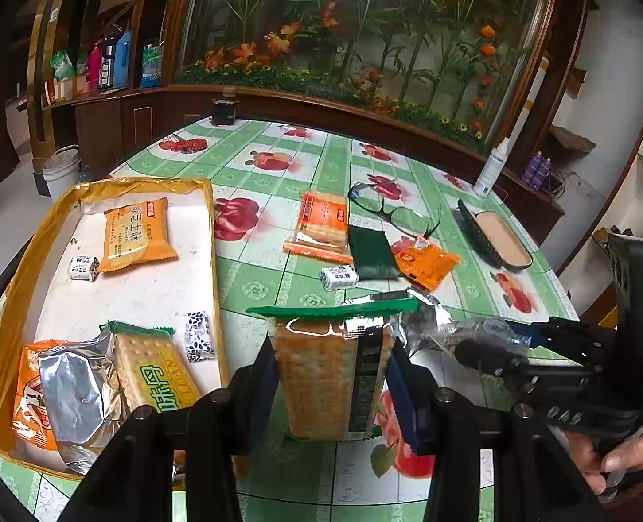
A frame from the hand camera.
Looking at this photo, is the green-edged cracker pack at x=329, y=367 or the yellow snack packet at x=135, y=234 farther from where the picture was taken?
yellow snack packet
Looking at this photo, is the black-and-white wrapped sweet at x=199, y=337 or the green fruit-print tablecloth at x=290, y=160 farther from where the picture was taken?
green fruit-print tablecloth
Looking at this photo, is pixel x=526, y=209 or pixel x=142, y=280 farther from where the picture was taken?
pixel x=526, y=209
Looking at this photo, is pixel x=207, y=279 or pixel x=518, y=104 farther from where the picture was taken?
pixel x=518, y=104
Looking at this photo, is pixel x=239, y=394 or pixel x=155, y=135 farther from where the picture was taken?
pixel x=155, y=135
